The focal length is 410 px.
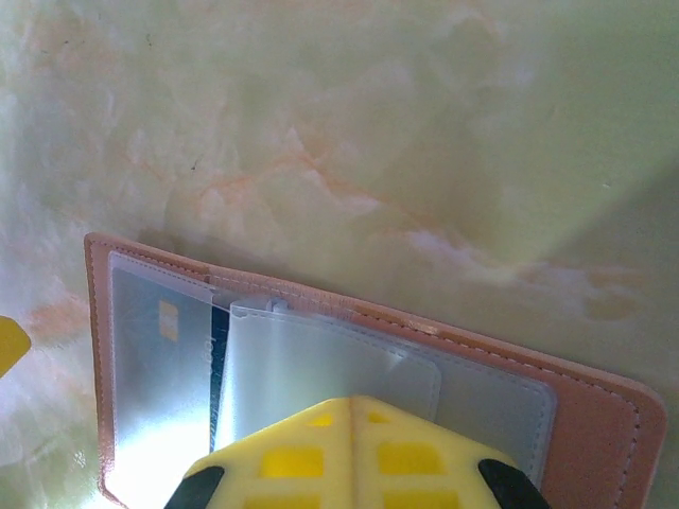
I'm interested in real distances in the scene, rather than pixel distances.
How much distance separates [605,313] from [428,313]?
3.2 cm

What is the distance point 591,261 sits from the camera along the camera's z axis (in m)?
0.070

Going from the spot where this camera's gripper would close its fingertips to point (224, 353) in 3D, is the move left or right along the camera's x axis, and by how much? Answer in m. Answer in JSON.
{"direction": "left", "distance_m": 0.033}

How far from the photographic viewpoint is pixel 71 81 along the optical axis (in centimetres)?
15.1

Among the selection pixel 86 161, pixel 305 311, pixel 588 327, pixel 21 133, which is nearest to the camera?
pixel 588 327

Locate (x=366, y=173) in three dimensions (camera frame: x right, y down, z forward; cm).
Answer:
(0.5, -1.8, 9.1)

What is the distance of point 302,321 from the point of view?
0.317 ft

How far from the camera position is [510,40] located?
0.237 ft

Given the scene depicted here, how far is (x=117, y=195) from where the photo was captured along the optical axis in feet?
0.473

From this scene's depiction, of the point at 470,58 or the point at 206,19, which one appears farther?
the point at 206,19

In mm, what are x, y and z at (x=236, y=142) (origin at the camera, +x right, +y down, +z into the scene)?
(-29, -30, 111)

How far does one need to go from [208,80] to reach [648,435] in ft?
0.413

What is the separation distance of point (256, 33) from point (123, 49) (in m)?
0.059

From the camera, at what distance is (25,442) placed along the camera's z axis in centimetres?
22.2

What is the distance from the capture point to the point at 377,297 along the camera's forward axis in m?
0.093

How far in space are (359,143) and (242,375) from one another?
0.066 m

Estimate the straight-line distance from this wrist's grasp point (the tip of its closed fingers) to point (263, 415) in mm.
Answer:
26

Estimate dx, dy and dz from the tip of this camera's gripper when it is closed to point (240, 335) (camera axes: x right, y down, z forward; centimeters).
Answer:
(-2.8, -1.6, 1.2)

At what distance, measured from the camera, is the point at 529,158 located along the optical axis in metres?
0.073

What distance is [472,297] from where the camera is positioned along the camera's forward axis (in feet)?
0.268

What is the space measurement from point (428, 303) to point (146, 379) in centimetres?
9.6

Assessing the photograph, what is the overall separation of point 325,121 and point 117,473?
0.147 meters

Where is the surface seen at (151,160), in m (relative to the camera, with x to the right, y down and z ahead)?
(-0.061, -0.030, 0.131)

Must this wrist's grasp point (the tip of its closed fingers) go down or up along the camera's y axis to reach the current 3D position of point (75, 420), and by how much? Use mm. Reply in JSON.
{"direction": "down", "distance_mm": 39}

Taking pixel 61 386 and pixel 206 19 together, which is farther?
pixel 61 386

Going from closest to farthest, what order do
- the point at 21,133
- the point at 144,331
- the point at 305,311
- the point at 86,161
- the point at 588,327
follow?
the point at 588,327 < the point at 305,311 < the point at 144,331 < the point at 86,161 < the point at 21,133

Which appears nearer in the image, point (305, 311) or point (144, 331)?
point (305, 311)
